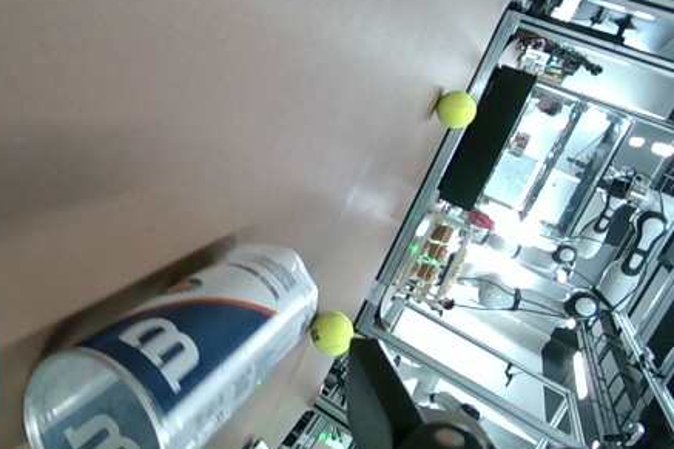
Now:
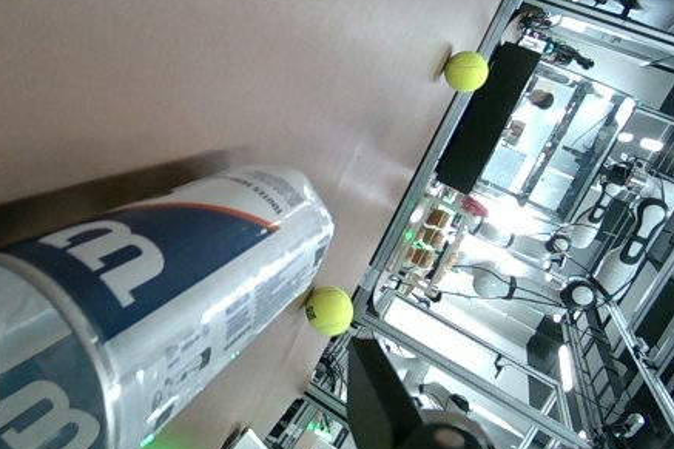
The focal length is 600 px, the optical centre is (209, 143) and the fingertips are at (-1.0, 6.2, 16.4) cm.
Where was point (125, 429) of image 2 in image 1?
out of view
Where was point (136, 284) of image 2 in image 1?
[182, 375]
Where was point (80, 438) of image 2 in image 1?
out of view
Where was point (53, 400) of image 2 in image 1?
[109, 429]
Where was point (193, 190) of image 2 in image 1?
[213, 280]
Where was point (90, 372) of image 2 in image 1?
[149, 421]
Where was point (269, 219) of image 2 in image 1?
[269, 306]
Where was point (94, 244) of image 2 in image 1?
[155, 343]
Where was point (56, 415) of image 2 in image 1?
[111, 441]
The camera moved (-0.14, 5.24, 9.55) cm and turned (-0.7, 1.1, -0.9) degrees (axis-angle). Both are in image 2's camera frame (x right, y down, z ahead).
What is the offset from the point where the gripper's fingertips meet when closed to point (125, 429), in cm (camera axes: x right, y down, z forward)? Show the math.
In image 1: out of view, so can't triangulate
Depth by eye ≈ 15.8 cm
Right of the camera = (x - centre x) × depth / focal length = (125 - 209) × 15.8 / 600 = -2.2 cm
Down from the camera = (y - centre y) × depth / focal length = (429 - 143) × 15.8 / 600 = 7.5 cm
From the fingertips = (right, down, depth) - fingertips = (-2.2, 7.5, 15.8) - (-1.0, 6.2, 16.4) = (-1.2, 1.3, -0.6) cm
Is that point where the fingertips would close? maybe
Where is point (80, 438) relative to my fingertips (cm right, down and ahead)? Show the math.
In image 1: out of view, so can't triangulate
Depth by eye ≈ 17.3 cm
Right of the camera = (x - centre x) × depth / focal length = (80 - 209) × 17.3 / 600 = -3.7 cm
Down from the camera = (y - centre y) × depth / focal length = (438 - 143) × 17.3 / 600 = 8.5 cm
From the fingertips = (right, down, depth) - fingertips = (-3.7, 8.5, 17.3) - (-1.0, 6.2, 16.4) = (-2.7, 2.3, 0.9) cm
Is that point where the fingertips would close? no
